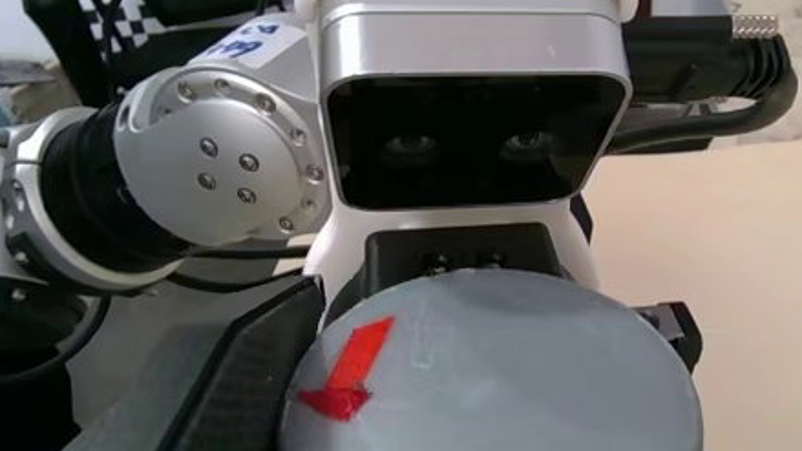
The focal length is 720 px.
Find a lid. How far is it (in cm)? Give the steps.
Location: (494, 431)
Edge pixels: (282, 450), (700, 450)
Apparent size = 700 - 282 = 418 px
Physical size ≈ 4.3 cm
Distance from the camera = focal length × physical size / apparent size = 720 × 4.3 / 418 = 7.4 cm
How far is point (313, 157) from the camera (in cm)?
19.5
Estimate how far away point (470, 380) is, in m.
0.075
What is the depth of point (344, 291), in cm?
13.3
